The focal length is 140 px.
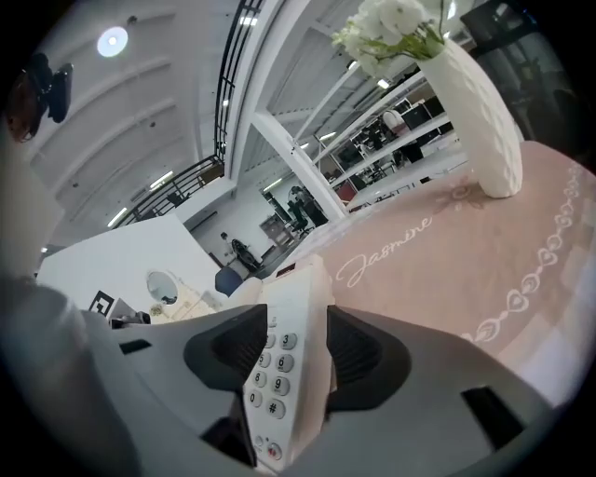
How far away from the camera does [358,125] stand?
1112mm

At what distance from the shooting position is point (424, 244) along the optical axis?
140mm

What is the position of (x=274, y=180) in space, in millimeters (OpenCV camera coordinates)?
(-888, -2302, 5403)

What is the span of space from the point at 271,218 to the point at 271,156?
2215 millimetres

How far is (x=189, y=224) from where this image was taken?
3.698 metres

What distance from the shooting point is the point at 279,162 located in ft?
15.946

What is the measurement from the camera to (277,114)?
7.793 ft

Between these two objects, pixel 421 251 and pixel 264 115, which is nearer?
pixel 421 251

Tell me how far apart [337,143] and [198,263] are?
8.324ft

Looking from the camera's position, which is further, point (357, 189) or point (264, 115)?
point (357, 189)

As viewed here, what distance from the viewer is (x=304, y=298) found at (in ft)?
0.432

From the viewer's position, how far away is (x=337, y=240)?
336 millimetres

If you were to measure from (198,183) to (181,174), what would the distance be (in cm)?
59.6

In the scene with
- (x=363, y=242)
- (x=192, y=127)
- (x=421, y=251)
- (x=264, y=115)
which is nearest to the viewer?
(x=421, y=251)

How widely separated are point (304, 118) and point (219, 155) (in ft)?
8.904

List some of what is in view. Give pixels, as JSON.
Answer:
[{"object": "keypad", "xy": [269, 374]}]

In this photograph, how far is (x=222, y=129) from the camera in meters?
2.667

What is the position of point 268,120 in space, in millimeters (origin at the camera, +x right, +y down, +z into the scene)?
(-405, -1713, 1699)
